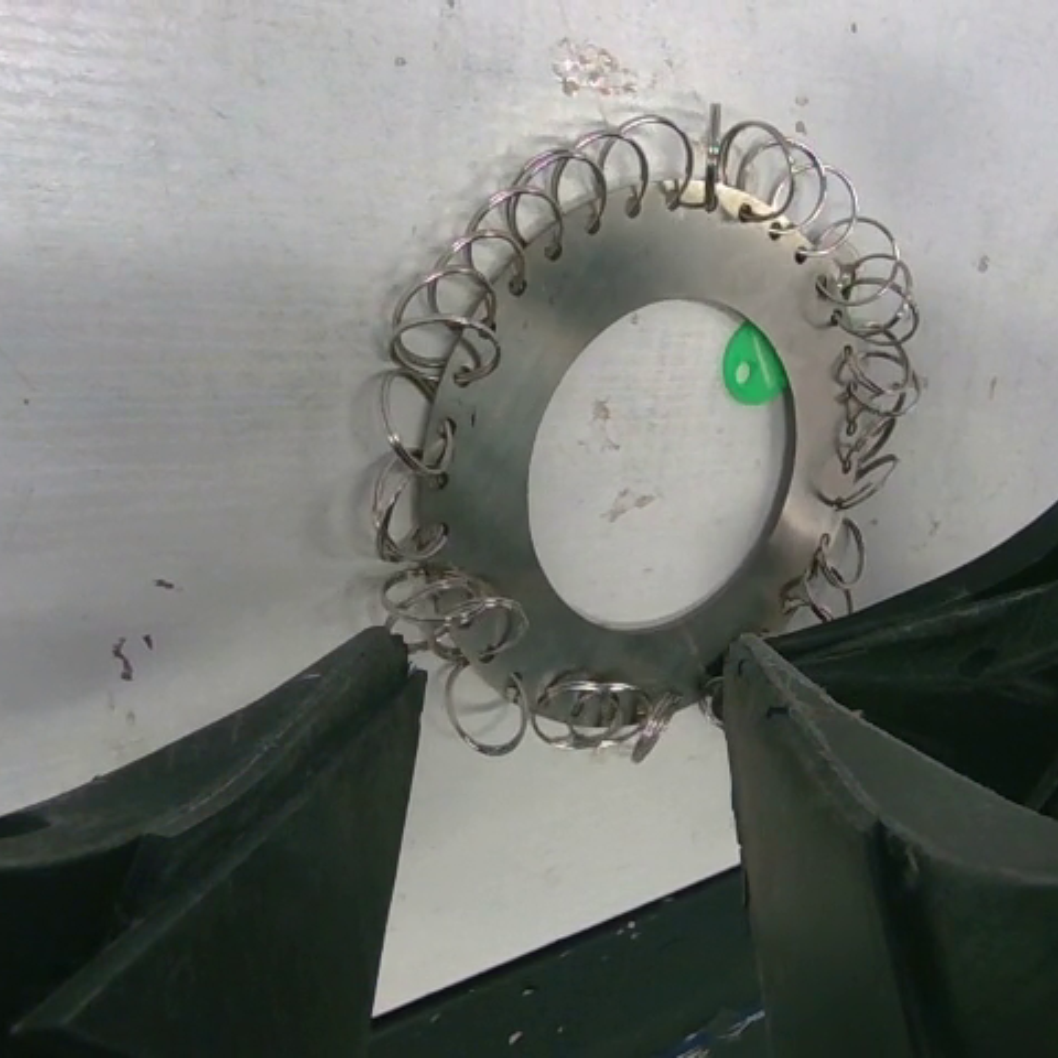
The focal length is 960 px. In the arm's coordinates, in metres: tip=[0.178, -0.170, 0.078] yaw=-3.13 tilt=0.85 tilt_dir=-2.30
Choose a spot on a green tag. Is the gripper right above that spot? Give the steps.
Green tag: pixel (754, 369)
Spot straight below the gripper: (374, 540)
Error right in the image ≈ 0.109 m
Error up in the image ≈ 0.029 m
Image right, in the arm's axes = (cos(yaw), sin(yaw)) = (cos(-3.13), sin(-3.13)) = (-1.000, -0.012)
Image up, in the arm's axes = (-sin(yaw), cos(yaw)) = (0.012, -1.000)
Move = error right × image right + error up × image up = 0.109 × (-1.000, -0.012) + 0.029 × (0.012, -1.000) = (-0.109, -0.030) m
Target = tip + move = (0.178, -0.170) + (-0.109, -0.030) = (0.069, -0.200) m
Distance to move = √((-0.109)² + (-0.030)²) = 0.113 m
Lined up (within 0.02 m)? 0.113 ≥ 0.02, so no
